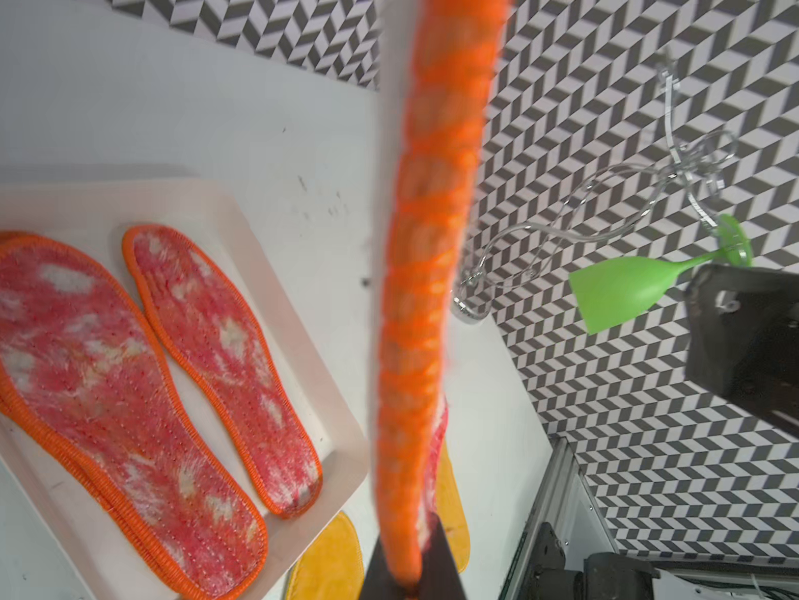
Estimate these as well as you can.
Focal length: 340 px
**Need the single insole's length. (in cm) Format: JSON**
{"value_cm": 25.4}

